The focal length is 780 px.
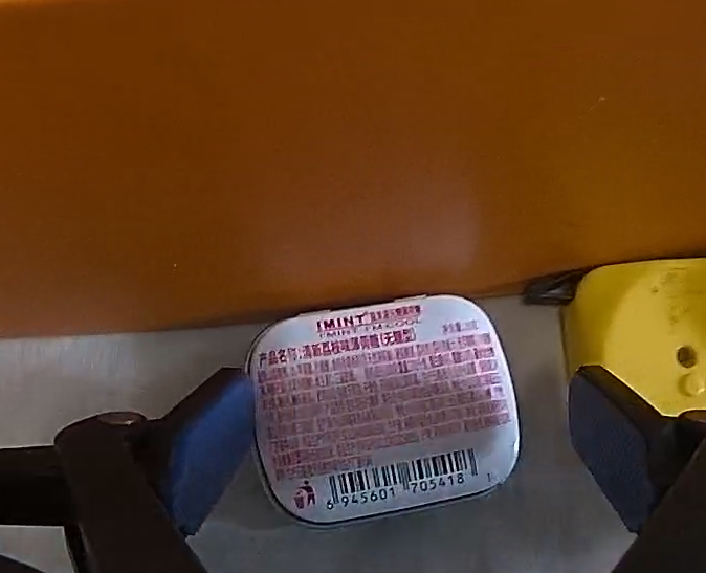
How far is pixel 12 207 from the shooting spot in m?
0.113

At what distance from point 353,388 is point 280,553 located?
0.051 metres

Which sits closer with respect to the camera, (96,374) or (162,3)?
(162,3)

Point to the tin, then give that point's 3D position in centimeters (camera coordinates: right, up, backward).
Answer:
[384,417], at (0.5, -2.3, -13.3)

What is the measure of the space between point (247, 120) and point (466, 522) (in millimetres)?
105

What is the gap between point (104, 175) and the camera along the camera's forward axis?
10.8cm

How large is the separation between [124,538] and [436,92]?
67mm

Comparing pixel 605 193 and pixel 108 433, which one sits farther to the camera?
pixel 605 193

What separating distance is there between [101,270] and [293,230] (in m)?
0.038

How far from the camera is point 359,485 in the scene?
0.132 meters

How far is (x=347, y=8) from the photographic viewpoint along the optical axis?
0.269 ft

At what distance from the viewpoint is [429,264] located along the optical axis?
160 millimetres

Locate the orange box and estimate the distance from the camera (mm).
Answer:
(240, 168), 112 mm

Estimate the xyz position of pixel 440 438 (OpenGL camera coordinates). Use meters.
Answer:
(0.015, -0.026, -0.134)

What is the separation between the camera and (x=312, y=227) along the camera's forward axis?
13.6cm

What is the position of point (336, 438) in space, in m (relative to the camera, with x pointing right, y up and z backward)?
(-0.003, -0.026, -0.132)

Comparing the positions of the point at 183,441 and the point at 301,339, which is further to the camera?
the point at 301,339

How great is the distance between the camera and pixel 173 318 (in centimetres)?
16.9

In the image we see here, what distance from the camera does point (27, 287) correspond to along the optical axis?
144 millimetres
